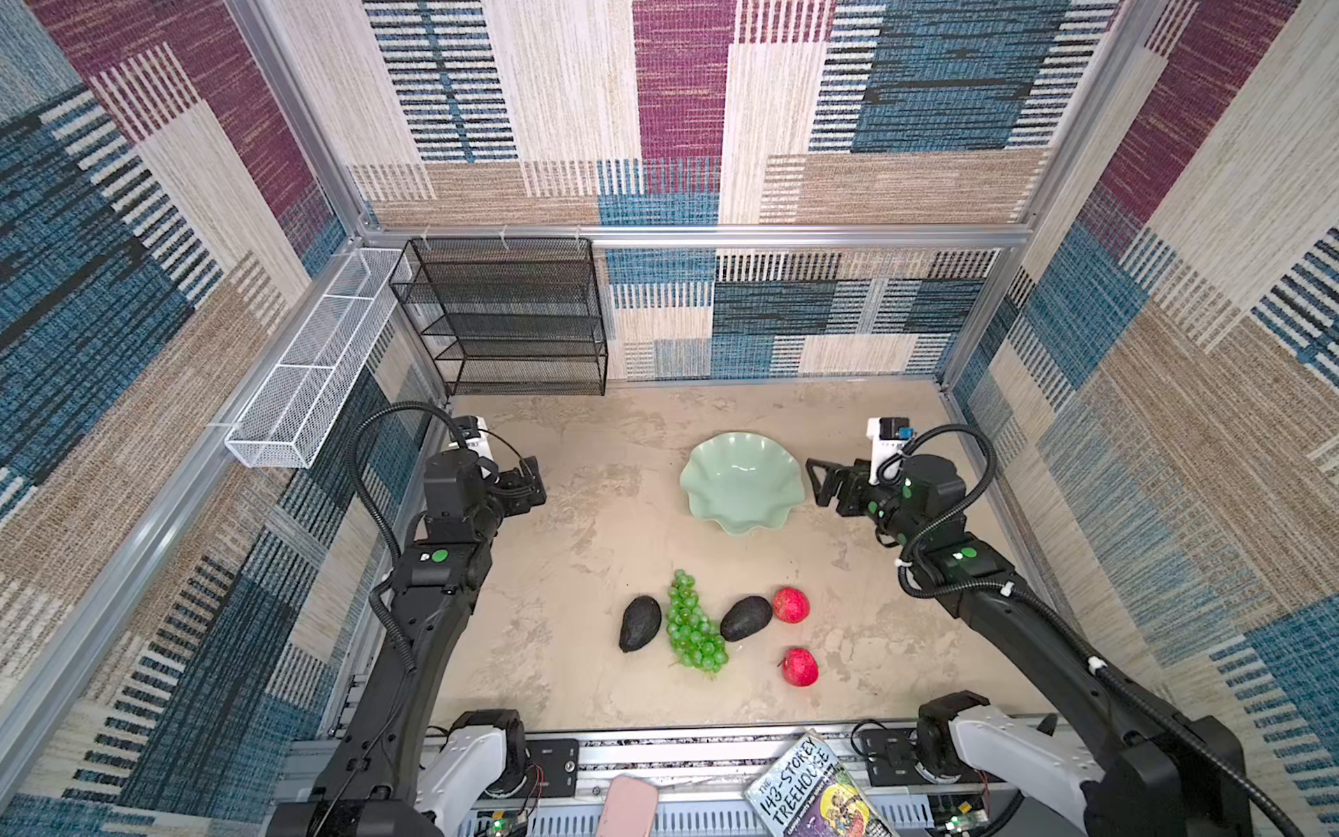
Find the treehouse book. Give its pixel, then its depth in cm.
(807, 792), 70.9 cm
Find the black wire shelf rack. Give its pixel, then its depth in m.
(497, 316), 1.125 m
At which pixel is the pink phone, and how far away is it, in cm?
(631, 806), 70.1 cm
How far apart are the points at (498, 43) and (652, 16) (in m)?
0.22
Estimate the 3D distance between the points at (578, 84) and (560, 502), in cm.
70.4
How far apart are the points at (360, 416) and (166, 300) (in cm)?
38.6
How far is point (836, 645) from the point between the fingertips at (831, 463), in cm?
30.0
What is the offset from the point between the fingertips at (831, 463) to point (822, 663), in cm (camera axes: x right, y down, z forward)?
-0.9, 31.6, 1.7
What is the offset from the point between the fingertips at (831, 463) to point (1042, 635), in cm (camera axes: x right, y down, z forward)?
10.5, 14.5, -32.0
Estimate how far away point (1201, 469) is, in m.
0.67
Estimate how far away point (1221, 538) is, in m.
0.65
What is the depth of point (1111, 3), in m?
0.73
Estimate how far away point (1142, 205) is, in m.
0.74
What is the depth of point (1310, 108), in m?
0.54
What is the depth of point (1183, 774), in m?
0.44
